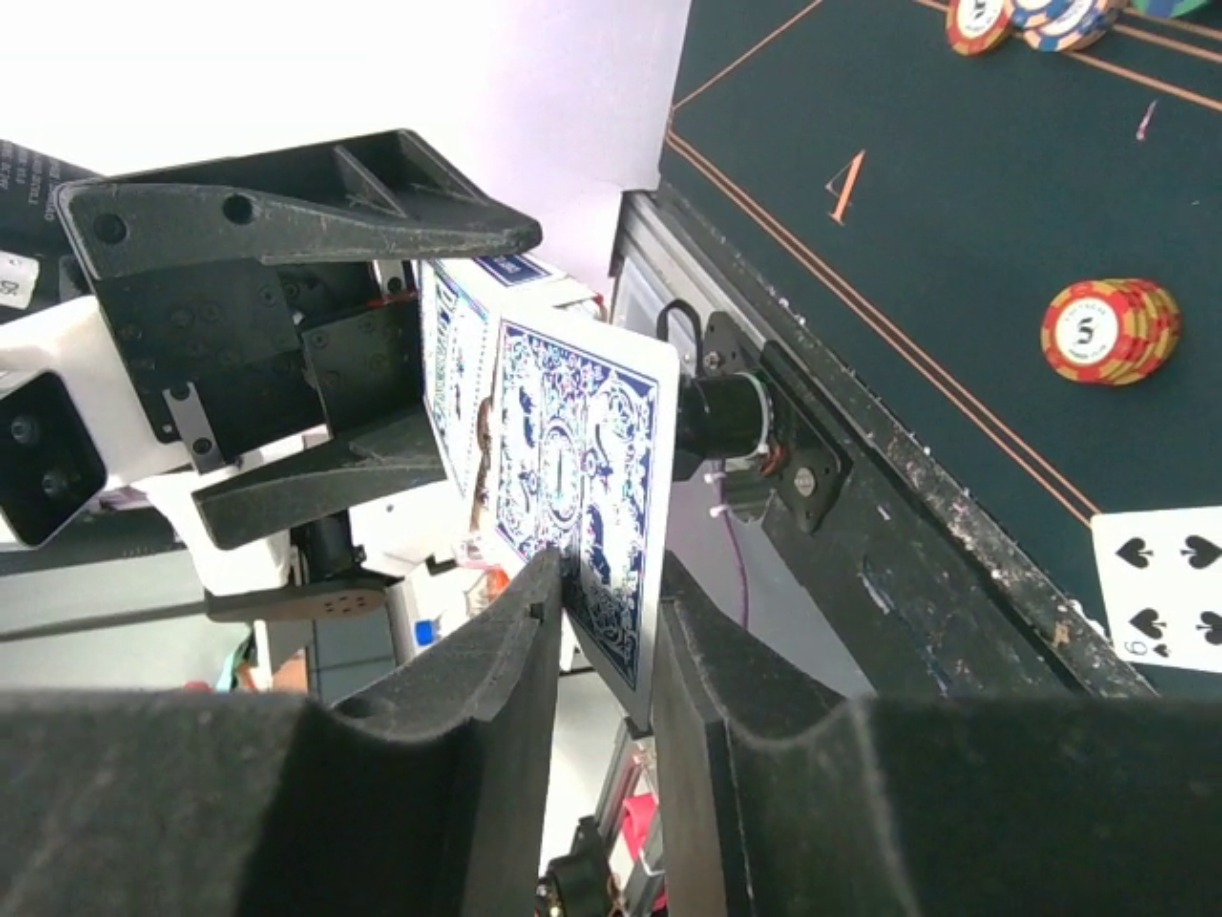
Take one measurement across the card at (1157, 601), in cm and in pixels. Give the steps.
Real size ≈ 6.4 cm
Opposite edges: (1157, 511), (1157, 663)
Size in the image = 663 - 511 = 152 px
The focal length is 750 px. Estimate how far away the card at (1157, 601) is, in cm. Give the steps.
Distance from the camera = focal length * real size / size in the image = 750 * 6.4 / 152 = 31.6 cm
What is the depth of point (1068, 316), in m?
0.306
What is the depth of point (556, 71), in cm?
64.7
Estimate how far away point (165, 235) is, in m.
0.200
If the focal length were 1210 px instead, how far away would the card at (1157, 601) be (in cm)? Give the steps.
Distance from the camera = focal length * real size / size in the image = 1210 * 6.4 / 152 = 50.9 cm
